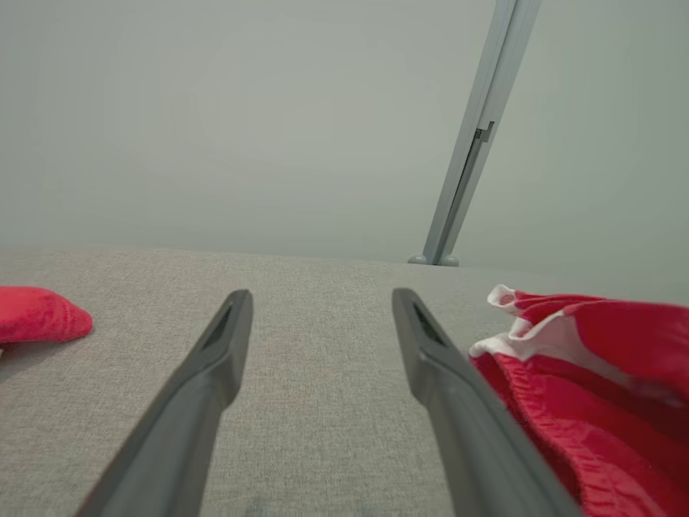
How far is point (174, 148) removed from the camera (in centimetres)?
56.8

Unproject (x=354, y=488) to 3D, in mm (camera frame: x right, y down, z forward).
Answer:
(5, 112, 164)

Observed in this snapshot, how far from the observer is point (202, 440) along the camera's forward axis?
65 mm

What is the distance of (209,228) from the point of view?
63.9 cm

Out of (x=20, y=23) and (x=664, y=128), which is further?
(x=664, y=128)

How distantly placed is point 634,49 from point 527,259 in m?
0.406

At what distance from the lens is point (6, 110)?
1.650 ft

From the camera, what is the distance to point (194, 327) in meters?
0.249

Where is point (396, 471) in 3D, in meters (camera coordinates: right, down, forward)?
(0.027, 0.110, 0.175)

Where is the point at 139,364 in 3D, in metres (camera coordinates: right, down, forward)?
(-0.129, 0.067, 0.211)

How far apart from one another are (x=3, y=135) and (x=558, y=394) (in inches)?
30.53

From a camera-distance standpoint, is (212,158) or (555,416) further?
(212,158)

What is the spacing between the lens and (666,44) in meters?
0.591

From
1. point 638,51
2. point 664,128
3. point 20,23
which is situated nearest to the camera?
point 20,23

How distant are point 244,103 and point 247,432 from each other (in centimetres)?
51.2

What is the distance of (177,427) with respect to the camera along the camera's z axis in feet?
0.199

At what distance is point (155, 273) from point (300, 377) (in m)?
0.179

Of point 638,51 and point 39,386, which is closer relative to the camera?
point 39,386

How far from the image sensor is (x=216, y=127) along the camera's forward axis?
22.17 inches

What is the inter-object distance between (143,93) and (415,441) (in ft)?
1.953

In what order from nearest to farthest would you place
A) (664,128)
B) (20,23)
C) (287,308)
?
1. (287,308)
2. (20,23)
3. (664,128)

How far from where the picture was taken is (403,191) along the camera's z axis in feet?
2.157

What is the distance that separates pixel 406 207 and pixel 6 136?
674 mm
